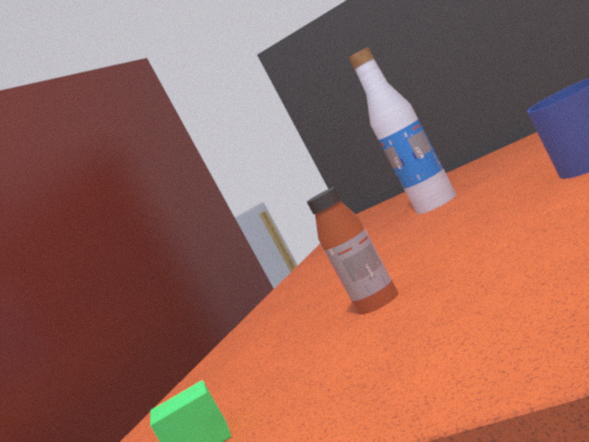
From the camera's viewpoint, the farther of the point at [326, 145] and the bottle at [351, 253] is the point at [326, 145].
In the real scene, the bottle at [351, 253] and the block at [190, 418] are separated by 21.7 cm, point to point.
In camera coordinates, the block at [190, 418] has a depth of 58.3 cm.
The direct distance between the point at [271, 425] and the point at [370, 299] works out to 18.6 cm.
